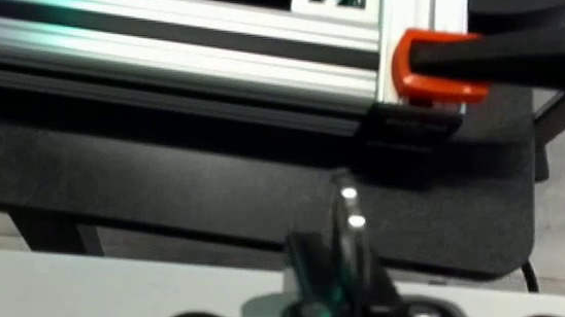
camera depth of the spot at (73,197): 32.4 centimeters
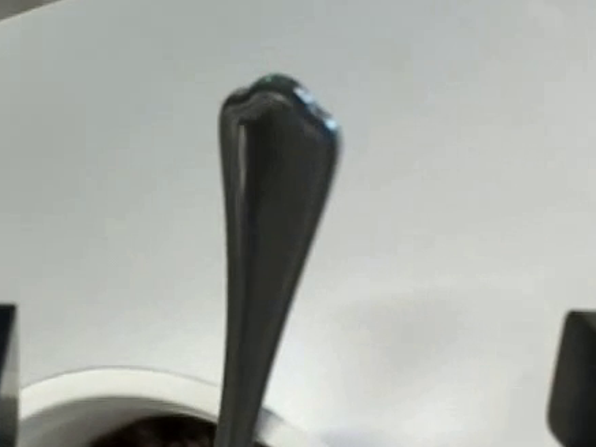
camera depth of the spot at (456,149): 26.8 centimeters
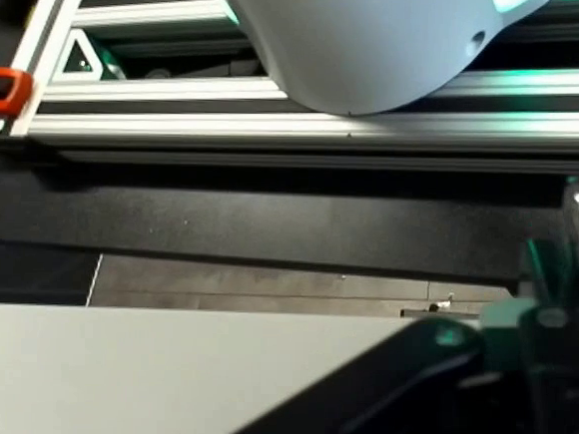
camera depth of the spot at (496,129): 32.2 centimeters
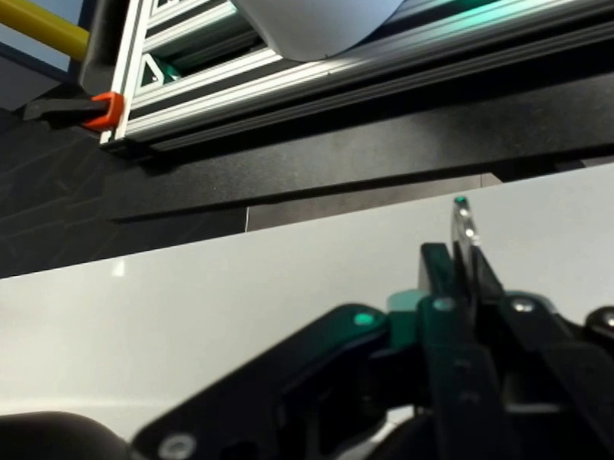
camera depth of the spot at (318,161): 37.5 centimeters
